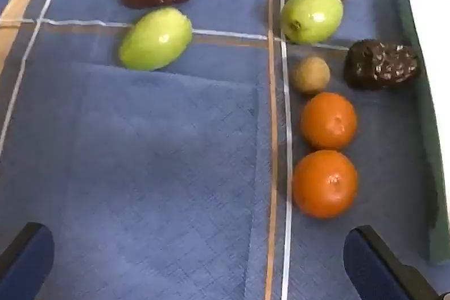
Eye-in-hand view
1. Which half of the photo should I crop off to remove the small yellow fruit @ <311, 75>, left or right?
right
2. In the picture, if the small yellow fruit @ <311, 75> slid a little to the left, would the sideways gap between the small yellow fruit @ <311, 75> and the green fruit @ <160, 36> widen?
no
